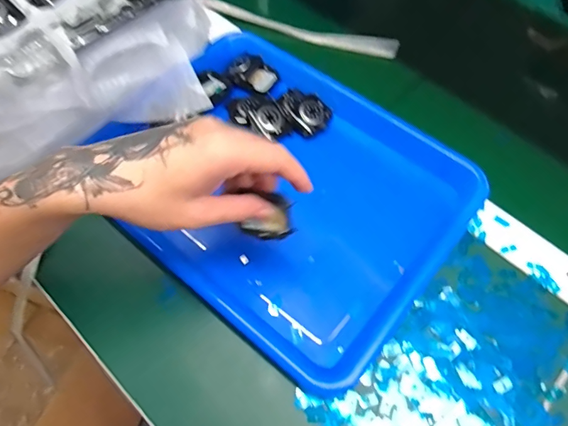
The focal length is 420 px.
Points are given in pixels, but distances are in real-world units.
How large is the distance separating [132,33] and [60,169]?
0.169 metres

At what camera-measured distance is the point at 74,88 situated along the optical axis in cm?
36.1

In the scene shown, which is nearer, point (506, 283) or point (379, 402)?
point (379, 402)

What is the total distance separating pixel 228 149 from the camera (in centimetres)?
26.1

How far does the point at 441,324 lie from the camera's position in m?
0.347

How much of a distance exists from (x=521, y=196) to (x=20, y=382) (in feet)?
3.631

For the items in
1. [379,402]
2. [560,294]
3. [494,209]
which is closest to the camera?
[379,402]

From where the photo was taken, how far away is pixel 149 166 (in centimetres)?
25.6

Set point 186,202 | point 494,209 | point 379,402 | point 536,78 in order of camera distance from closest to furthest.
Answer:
point 186,202, point 379,402, point 494,209, point 536,78

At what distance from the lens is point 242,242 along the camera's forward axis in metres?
0.382

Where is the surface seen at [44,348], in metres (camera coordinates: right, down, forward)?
(-0.557, 0.316, 1.020)

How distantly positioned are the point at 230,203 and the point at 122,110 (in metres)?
0.195

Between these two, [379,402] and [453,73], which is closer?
[379,402]

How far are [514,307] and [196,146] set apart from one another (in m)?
0.292

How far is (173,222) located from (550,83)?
957 millimetres

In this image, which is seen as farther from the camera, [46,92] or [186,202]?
[46,92]

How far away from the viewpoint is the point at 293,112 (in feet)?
1.434

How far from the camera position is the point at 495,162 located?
1.647ft

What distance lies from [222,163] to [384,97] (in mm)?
287

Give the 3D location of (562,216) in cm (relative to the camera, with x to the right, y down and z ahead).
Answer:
(33.5, 0.4, 49.3)

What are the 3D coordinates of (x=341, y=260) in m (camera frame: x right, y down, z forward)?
(0.052, 0.042, 0.377)

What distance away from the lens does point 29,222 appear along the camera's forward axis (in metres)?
0.267

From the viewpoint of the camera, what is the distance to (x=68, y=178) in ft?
0.831
